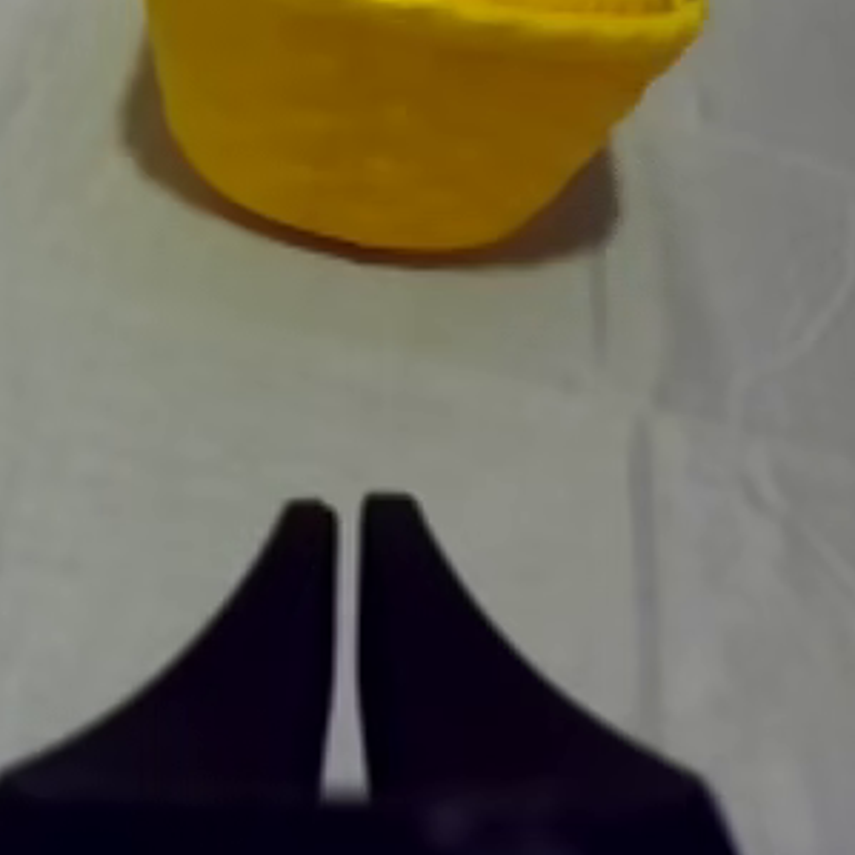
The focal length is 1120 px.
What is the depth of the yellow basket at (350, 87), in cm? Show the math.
Real size ≈ 16.6 cm
Opposite edges: (150, 21), (699, 21)
Size in the image = 699 - 150 = 549 px
Distance from the camera = focal length × real size / size in the image = 1120 × 16.6 / 549 = 33.9 cm
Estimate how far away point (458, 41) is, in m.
0.296
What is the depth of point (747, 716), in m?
0.291
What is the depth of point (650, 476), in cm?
34.1
